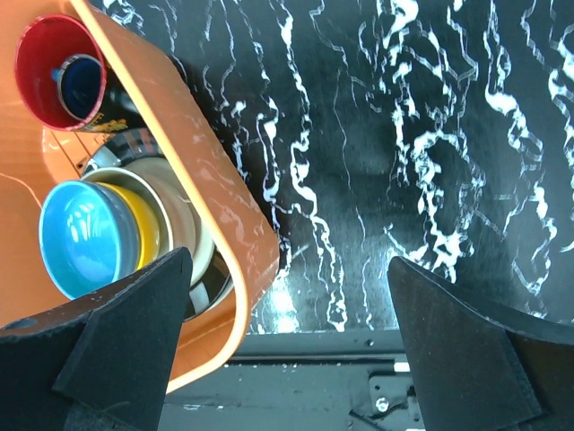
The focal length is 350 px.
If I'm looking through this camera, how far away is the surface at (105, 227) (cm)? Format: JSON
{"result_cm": 33.7}

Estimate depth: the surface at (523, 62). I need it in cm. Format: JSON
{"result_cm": 33.9}

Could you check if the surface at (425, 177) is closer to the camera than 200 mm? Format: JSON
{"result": false}

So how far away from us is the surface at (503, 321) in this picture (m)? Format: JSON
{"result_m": 0.081}

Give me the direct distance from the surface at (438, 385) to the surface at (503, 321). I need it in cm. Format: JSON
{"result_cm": 3.2}

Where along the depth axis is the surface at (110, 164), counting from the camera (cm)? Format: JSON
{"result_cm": 40.9}

